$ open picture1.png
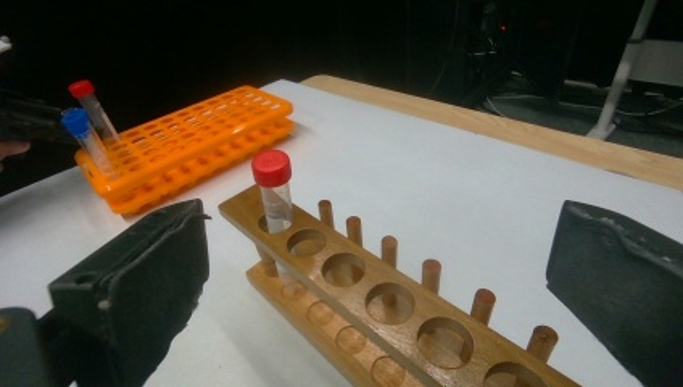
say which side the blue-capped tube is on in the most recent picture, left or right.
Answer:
Left.
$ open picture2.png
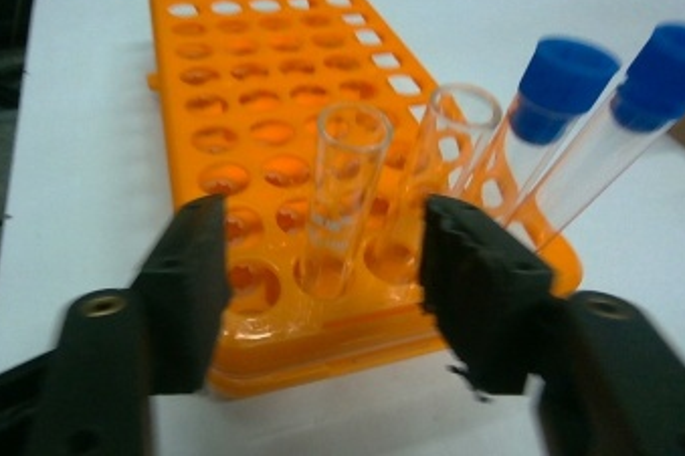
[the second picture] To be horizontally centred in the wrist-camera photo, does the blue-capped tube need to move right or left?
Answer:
Left.
